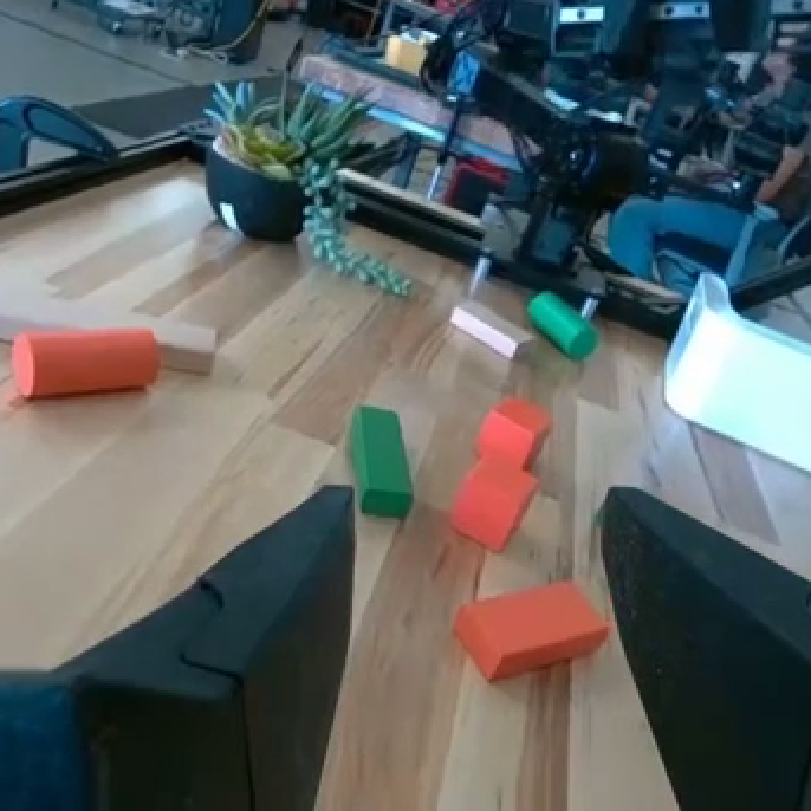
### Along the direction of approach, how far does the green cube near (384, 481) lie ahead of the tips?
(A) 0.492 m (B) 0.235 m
(B) 0.235 m

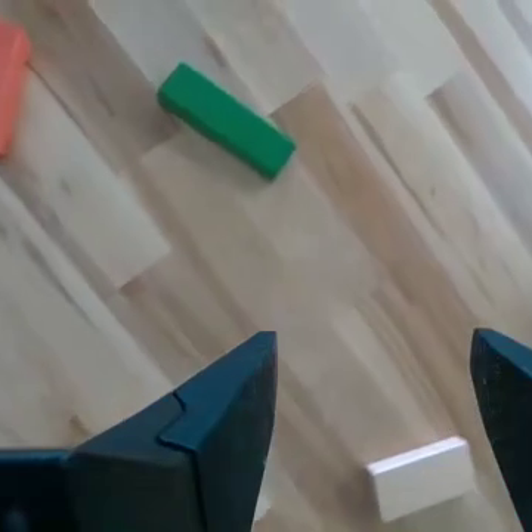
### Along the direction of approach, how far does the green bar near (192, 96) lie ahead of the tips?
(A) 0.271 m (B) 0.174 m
(B) 0.174 m

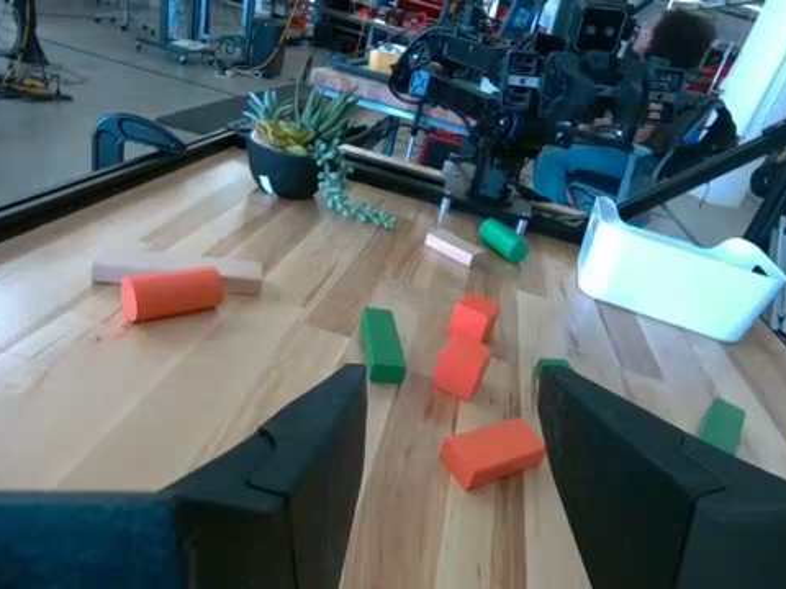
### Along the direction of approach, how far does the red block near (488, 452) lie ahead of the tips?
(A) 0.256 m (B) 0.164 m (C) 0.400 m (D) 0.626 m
(B) 0.164 m

